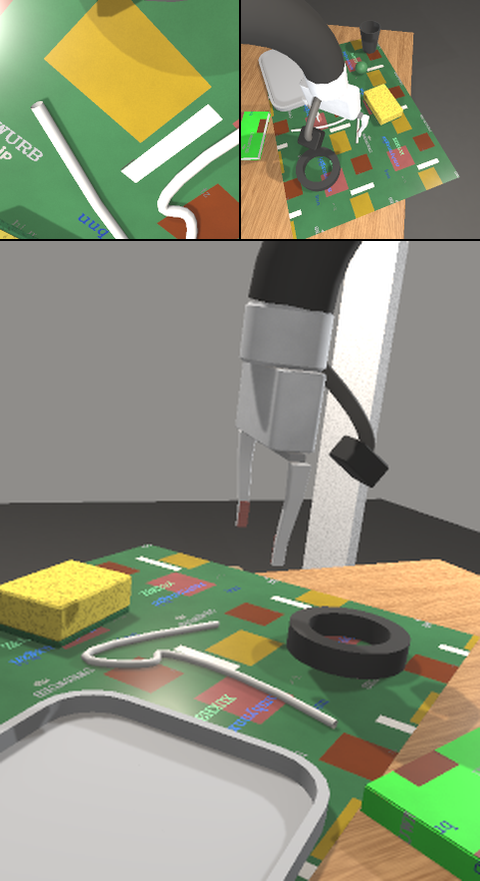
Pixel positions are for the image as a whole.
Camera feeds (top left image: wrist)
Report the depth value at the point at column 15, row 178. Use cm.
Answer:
21.4
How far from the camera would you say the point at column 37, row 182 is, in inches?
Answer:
8.5
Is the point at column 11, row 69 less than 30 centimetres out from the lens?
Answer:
Yes.
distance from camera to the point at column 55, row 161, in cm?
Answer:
20.7
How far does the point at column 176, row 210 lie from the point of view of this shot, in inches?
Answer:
8.5
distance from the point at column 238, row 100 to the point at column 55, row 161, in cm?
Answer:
10.2
